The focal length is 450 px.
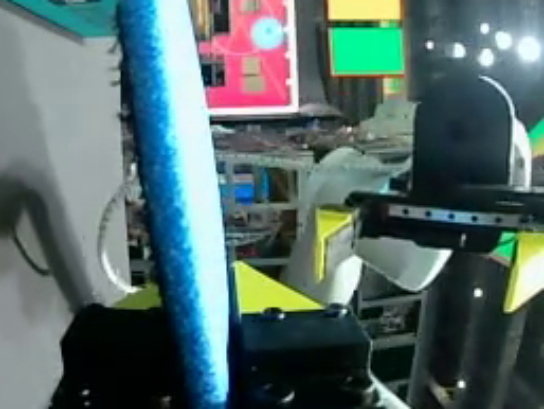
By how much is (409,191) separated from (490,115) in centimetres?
7.1

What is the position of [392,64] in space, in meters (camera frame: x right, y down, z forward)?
(1.913, -2.105, 6.573)

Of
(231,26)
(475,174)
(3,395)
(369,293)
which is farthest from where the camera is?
(231,26)

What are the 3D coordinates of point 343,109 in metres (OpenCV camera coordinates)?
(1.112, -1.432, 6.709)

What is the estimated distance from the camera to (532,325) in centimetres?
472.4

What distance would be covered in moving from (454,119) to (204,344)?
0.787 feet

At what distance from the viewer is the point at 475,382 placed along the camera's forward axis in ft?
18.159

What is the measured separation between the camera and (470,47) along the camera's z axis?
5.576 meters

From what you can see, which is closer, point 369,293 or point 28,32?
point 28,32

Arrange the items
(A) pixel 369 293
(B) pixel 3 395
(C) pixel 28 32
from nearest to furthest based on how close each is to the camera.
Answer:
(B) pixel 3 395, (C) pixel 28 32, (A) pixel 369 293

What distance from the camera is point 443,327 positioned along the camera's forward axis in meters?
6.240

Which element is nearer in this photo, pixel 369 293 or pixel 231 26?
pixel 369 293

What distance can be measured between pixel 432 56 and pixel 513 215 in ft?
22.616

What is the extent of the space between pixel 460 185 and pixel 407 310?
2.657 meters

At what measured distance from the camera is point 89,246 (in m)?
0.698

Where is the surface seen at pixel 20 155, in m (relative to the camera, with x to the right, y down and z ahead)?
(-0.277, -0.043, 0.439)

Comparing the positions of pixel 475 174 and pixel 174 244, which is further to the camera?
pixel 475 174

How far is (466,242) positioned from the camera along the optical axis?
0.265 metres

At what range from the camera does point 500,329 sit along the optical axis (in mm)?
5173

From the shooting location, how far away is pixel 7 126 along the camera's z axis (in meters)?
0.405

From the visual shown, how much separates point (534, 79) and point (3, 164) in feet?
18.552

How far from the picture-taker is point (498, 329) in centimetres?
520.9

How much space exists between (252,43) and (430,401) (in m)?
6.169
